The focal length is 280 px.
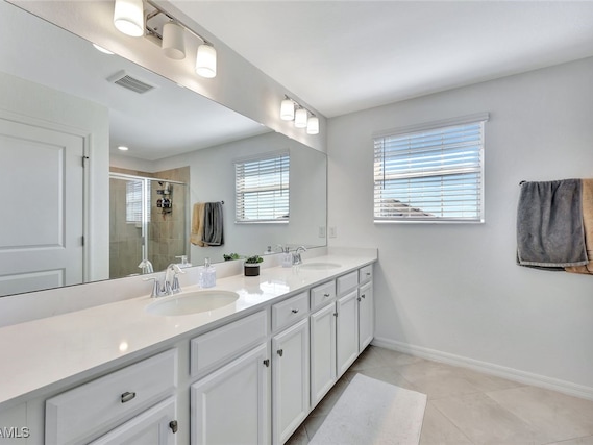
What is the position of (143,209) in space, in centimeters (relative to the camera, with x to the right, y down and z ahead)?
(-80, -7, 142)

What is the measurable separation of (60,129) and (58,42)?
35 cm

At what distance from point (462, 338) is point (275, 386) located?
1846 mm

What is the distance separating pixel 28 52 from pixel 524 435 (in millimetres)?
3061

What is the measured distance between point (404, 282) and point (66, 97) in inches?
106

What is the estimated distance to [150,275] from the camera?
140cm

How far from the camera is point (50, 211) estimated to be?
106 centimetres

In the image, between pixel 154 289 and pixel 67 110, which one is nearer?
pixel 67 110

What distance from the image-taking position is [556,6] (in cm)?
151

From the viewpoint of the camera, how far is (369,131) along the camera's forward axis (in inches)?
109

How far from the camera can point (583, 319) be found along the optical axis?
1975 millimetres

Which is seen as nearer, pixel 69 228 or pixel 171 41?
pixel 69 228

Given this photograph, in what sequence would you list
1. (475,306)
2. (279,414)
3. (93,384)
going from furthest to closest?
(475,306), (279,414), (93,384)

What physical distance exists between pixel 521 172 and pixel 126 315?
2.72 metres

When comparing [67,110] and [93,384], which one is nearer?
[93,384]

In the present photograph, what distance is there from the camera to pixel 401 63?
79.3 inches

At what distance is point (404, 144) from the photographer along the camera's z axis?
2.59 metres

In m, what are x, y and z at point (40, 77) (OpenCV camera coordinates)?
(-0.98, -0.55, 1.03)

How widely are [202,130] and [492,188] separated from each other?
2.24 metres

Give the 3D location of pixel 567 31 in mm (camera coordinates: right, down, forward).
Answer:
(1634, -1151, 1697)

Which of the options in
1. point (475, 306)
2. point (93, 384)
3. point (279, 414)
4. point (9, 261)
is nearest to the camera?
point (93, 384)

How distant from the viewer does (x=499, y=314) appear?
224 centimetres

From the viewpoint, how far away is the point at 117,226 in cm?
130
